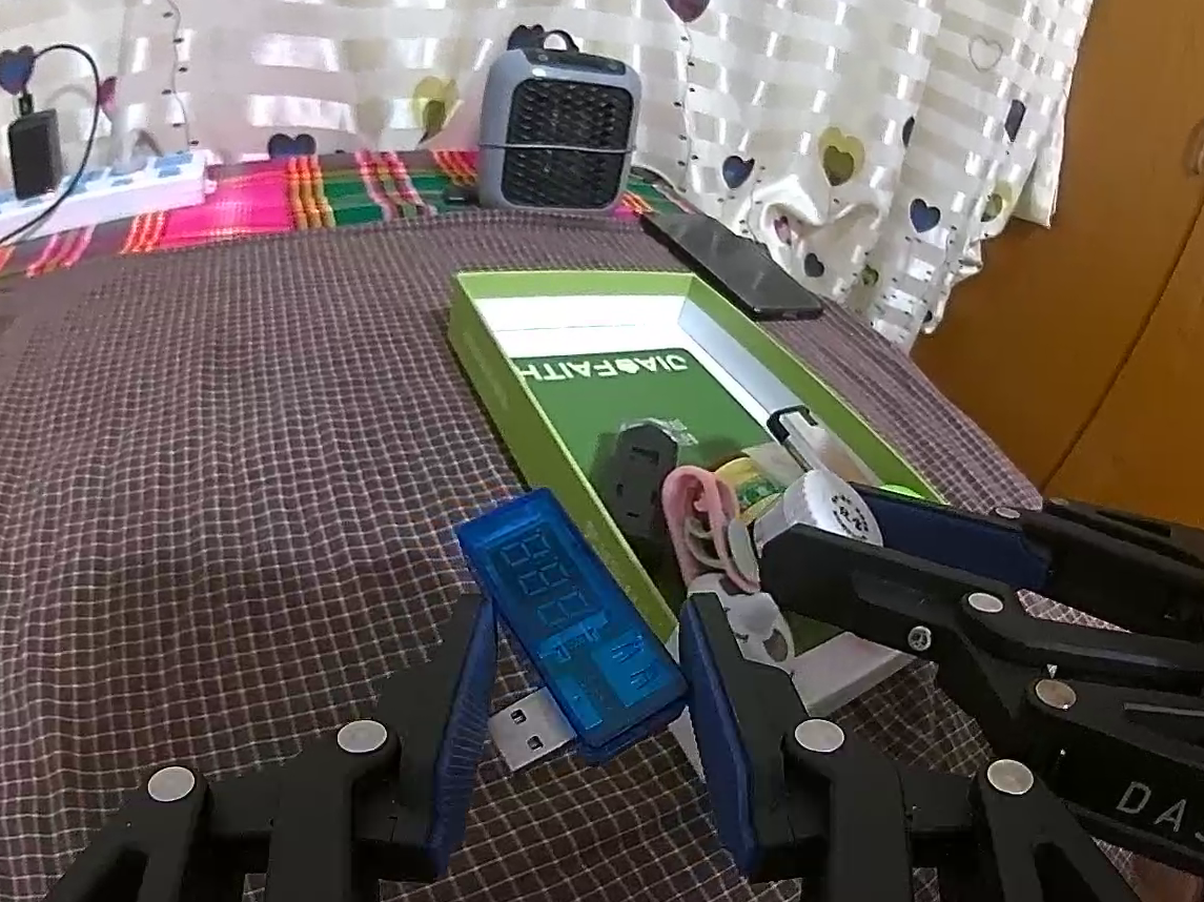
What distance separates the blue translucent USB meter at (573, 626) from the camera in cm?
11.2 cm
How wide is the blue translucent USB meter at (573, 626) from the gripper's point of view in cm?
2.1 cm
